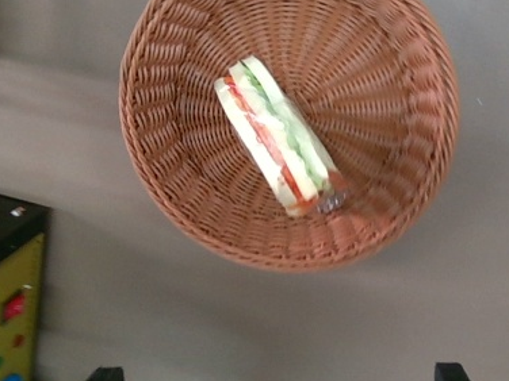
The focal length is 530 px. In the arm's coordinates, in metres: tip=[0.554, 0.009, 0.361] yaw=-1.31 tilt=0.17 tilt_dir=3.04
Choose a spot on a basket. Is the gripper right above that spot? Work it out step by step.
Basket: pixel (391, 38)
Spot straight below the gripper: (322, 115)
Gap right in the image ≈ 0.062 m
Gap up in the image ≈ 0.070 m
Image right, in the arm's axes = (cos(yaw), sin(yaw)) = (cos(-1.31), sin(-1.31)) = (0.258, -0.966)
Image up, in the arm's axes = (-sin(yaw), cos(yaw)) = (0.966, 0.258)
Move = gap right × image right + gap up × image up = 0.062 × (0.258, -0.966) + 0.070 × (0.966, 0.258) = (0.084, -0.042) m
Target = tip + move = (0.554, 0.009) + (0.084, -0.042) = (0.638, -0.033) m
Length of the move = √(0.084² + (-0.042)²) = 0.094 m
Lined up (within 0.02 m)? 0.094 ≥ 0.02, so no
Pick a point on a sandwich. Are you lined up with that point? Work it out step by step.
Sandwich: pixel (275, 137)
Spot straight below the gripper: (322, 115)
Gap right in the image ≈ -0.034 m
Gap up in the image ≈ 0.000 m
Image right, in the arm's axes = (cos(yaw), sin(yaw)) = (cos(-1.31), sin(-1.31)) = (0.258, -0.966)
Image up, in the arm's axes = (-sin(yaw), cos(yaw)) = (0.966, 0.258)
Move = gap right × image right + gap up × image up = -0.034 × (0.258, -0.966) + 0.000 × (0.966, 0.258) = (-0.009, 0.033) m
Target = tip + move = (0.554, 0.009) + (-0.009, 0.033) = (0.545, 0.042) m
Length of the move = √((-0.009)² + 0.033²) = 0.034 m
Lined up (within 0.02 m)? 0.034 ≥ 0.02, so no
